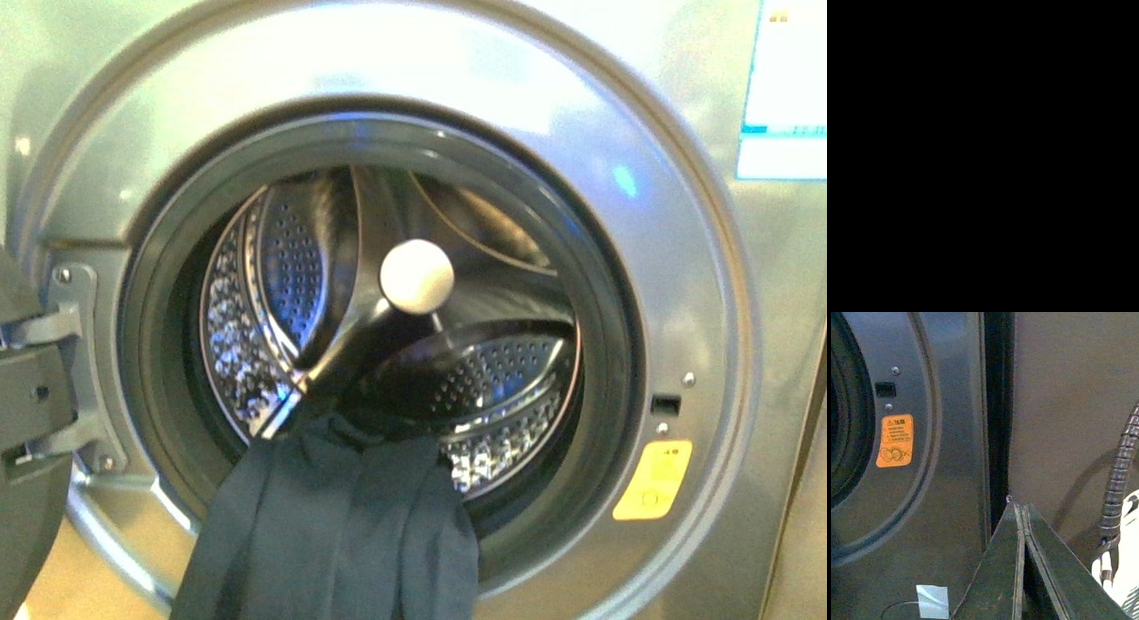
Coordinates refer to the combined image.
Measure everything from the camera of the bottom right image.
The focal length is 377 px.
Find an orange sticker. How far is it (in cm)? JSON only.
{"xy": [895, 440], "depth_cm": 37.3}
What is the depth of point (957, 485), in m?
0.392
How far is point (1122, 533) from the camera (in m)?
0.247
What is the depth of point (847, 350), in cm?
33.1
